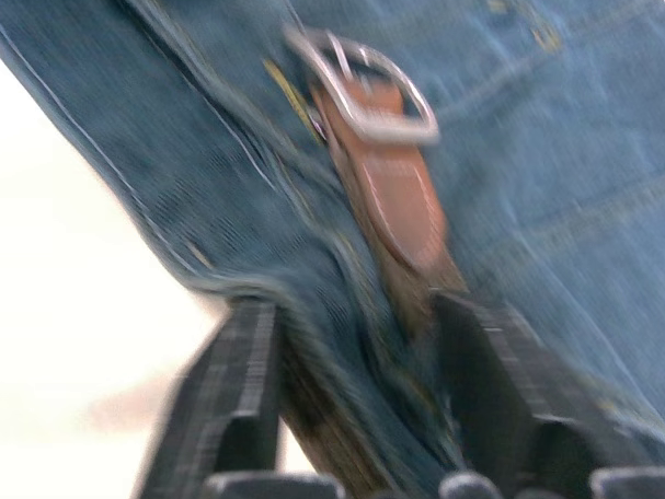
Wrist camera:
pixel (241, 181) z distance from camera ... 0.114 meters
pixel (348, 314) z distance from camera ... 0.107 meters
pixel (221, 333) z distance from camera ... 0.078 meters
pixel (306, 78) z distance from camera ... 0.125 meters
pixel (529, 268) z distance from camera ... 0.129 meters
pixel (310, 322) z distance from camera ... 0.098 meters
